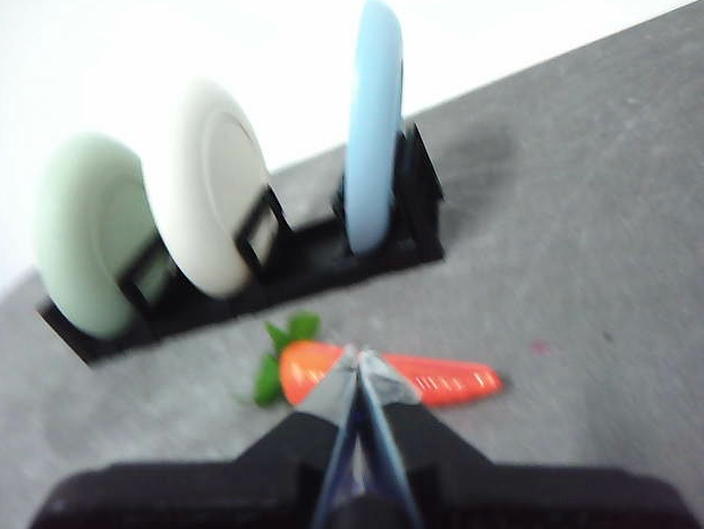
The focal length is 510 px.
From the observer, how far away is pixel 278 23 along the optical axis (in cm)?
70.1

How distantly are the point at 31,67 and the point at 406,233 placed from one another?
69.1cm

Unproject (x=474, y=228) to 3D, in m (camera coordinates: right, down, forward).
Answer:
(0.104, -0.030, 0.431)

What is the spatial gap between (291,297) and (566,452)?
28.1 cm

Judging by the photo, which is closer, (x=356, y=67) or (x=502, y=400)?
(x=502, y=400)

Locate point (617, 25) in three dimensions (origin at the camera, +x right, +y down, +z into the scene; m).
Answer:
(0.339, -0.305, 0.651)

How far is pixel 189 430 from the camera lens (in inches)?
15.07

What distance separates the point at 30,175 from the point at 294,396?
0.788 metres

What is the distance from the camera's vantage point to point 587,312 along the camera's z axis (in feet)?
0.991

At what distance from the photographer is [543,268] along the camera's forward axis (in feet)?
1.153

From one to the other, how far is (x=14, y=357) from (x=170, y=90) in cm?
48.0

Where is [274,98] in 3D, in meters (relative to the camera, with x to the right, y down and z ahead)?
(-0.114, -0.246, 0.761)

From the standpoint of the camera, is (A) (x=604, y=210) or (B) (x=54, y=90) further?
(B) (x=54, y=90)

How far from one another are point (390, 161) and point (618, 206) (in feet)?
0.551

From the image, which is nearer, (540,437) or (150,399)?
(540,437)

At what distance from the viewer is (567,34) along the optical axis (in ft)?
2.183

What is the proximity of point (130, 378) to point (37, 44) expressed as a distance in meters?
0.565

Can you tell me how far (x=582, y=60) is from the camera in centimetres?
62.5

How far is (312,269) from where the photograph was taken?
1.541ft

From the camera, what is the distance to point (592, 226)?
0.364 metres

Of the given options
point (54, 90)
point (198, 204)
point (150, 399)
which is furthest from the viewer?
point (54, 90)

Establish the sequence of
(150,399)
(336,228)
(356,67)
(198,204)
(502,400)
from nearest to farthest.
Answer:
(502,400)
(356,67)
(198,204)
(150,399)
(336,228)

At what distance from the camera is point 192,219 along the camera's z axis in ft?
1.304
